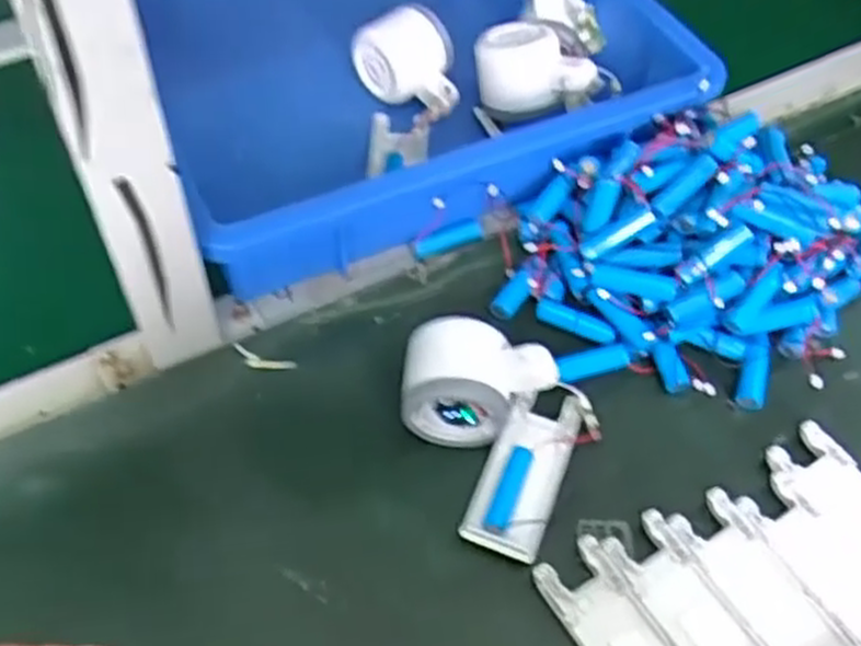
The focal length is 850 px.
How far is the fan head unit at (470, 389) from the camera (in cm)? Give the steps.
Opposite edges: (401, 379), (559, 379)
Real size: about 8.8 cm
Apparent size = 559 - 401 = 158 px
Distance from the camera = focal length * real size / apparent size = 850 * 8.8 / 158 = 47.3 cm
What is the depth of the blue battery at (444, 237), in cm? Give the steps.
Opposite edges: (413, 251), (482, 226)
Real size: about 4.8 cm
Apparent size = sqrt((482 - 413)^2 + (251 - 226)^2) = 73 px
Distance from the camera = focal length * real size / apparent size = 850 * 4.8 / 73 = 55.9 cm
